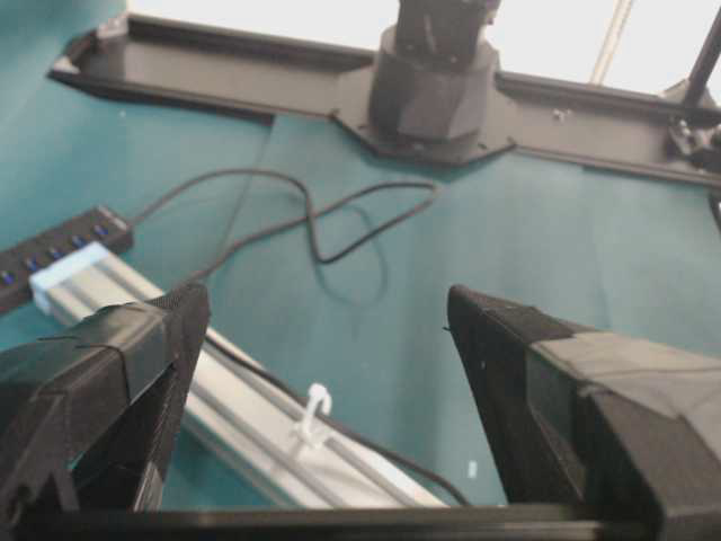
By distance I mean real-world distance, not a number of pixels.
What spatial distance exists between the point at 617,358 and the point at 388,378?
432mm

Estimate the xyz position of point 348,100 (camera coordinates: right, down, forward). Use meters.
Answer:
(0.002, -0.166, 0.724)

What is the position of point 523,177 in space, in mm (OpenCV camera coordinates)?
(177, -88, 721)

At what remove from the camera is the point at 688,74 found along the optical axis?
2.509 feet

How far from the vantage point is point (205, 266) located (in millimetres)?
586

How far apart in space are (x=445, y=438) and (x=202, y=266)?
239 mm

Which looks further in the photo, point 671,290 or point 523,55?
point 523,55

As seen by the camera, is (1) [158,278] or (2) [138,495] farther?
(1) [158,278]

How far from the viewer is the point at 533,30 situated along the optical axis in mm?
1147

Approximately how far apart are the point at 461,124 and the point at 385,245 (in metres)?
0.148

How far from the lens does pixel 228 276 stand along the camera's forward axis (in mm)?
581

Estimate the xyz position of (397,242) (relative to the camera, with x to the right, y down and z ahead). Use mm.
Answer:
(44, -20, 636)

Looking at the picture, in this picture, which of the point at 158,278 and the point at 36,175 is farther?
the point at 36,175

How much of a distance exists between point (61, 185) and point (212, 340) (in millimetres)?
255

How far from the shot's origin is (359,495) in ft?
1.400

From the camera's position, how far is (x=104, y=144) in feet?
2.272

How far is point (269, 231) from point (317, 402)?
0.223 metres

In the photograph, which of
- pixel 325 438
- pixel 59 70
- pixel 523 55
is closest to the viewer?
pixel 325 438

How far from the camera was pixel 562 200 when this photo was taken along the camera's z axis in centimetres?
70.3

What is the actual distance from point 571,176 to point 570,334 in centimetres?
65.5

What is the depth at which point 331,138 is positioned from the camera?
730 mm

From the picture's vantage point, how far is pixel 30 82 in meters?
0.761

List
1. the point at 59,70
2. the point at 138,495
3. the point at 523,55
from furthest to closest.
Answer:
the point at 523,55, the point at 59,70, the point at 138,495
